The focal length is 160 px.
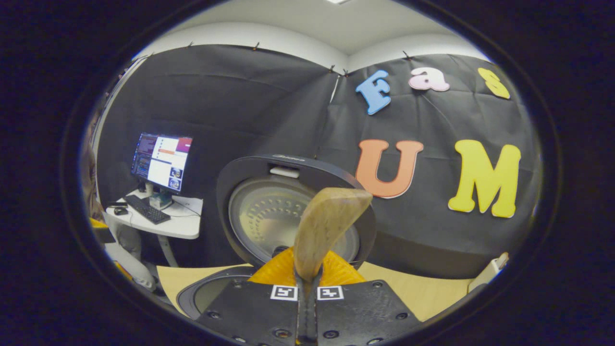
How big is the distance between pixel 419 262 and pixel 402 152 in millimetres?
565

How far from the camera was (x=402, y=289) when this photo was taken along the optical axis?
36.1cm

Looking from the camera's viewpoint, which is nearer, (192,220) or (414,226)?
(414,226)

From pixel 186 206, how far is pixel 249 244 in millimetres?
758

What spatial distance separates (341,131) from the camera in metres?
0.918

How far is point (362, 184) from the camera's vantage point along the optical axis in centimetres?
76.1

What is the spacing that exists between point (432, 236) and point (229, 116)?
1.327 metres

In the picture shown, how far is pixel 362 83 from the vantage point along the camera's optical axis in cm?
84.5

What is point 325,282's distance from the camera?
0.275ft

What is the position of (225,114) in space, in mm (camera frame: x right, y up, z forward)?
(-549, 565, 865)

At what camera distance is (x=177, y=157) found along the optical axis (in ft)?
1.847

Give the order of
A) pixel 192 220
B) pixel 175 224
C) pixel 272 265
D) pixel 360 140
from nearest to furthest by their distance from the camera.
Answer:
pixel 272 265 < pixel 175 224 < pixel 192 220 < pixel 360 140

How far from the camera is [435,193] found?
471mm

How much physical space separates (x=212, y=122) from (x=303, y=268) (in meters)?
1.181

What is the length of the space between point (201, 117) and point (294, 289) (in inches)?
50.59

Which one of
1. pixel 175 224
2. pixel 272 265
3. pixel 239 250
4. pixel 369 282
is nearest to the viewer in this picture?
pixel 369 282

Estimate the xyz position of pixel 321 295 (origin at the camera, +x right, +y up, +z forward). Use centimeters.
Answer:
(0.8, -6.5, 6.4)

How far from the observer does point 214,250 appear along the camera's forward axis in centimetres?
94.3

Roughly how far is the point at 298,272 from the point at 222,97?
1247mm

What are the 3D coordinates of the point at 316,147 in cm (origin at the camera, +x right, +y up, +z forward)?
(7.5, 29.9, 102.1)

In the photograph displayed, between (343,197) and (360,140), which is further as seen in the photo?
(360,140)

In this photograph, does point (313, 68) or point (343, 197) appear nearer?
point (343, 197)

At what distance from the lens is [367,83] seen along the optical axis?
810 millimetres
